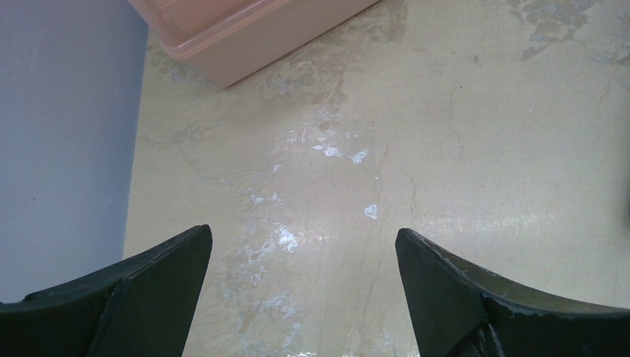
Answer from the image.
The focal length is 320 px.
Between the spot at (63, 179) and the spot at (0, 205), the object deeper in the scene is the spot at (63, 179).
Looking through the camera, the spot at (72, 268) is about 38.9 cm away.
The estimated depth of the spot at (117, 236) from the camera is 44.4 cm.
